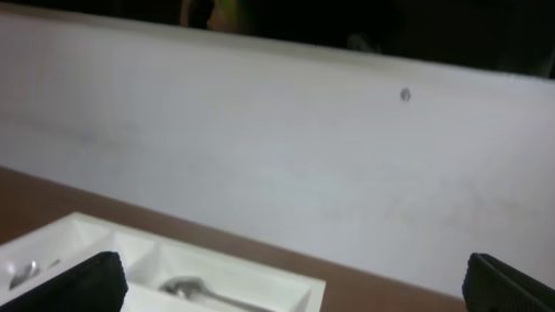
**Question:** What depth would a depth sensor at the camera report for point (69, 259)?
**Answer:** ~552 millimeters.

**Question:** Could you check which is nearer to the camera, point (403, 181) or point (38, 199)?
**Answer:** Point (403, 181).

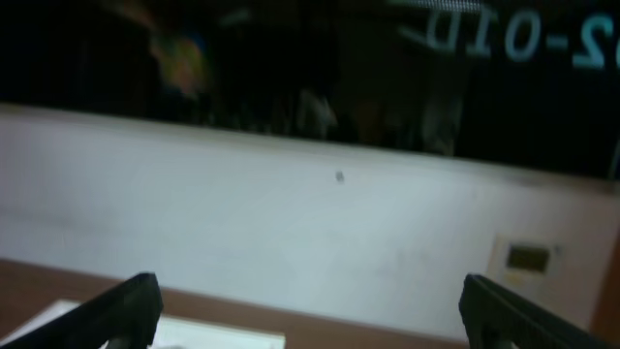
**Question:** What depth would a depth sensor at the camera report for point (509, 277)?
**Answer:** ~661 millimeters.

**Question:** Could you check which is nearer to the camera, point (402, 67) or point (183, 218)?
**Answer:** Point (402, 67).

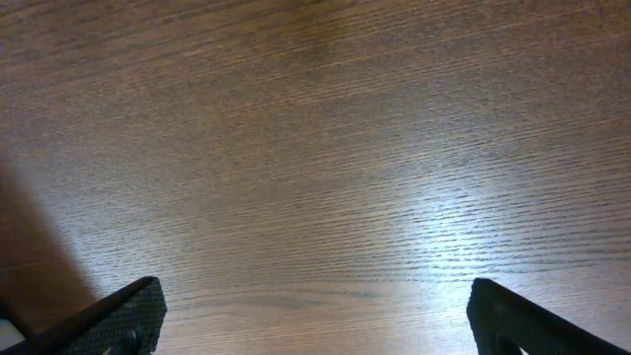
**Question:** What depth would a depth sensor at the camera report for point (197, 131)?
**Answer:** ~161 millimeters.

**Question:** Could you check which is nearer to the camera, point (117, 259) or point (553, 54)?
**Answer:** Point (553, 54).

